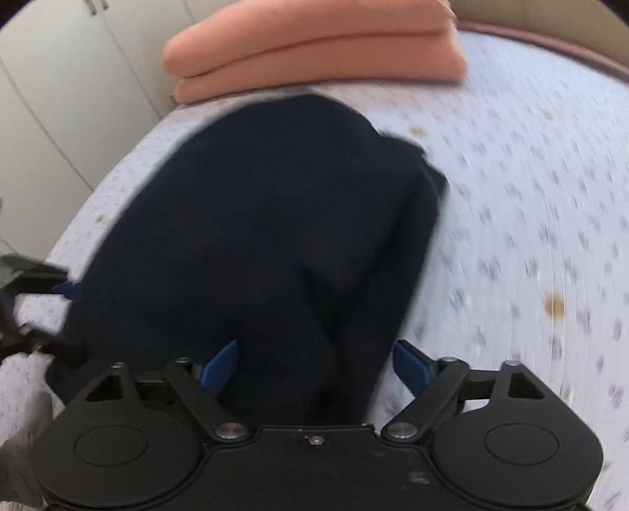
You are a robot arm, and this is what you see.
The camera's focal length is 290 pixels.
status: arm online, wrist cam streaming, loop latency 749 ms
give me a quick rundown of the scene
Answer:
A dark piece of fabric lies on a light, patterned mattress or sheet, with a gripper in front of it. Behind it is a stack of soft peach-coloured fabric, and there are white cabinets at the upper left.
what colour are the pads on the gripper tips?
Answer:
Blue
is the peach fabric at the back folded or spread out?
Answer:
It's folded into a neat stack.
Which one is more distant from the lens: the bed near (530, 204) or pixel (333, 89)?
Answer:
Pixel (333, 89).
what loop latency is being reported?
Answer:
749 ms
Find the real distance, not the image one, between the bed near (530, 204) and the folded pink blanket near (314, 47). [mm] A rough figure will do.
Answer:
455 millimeters.
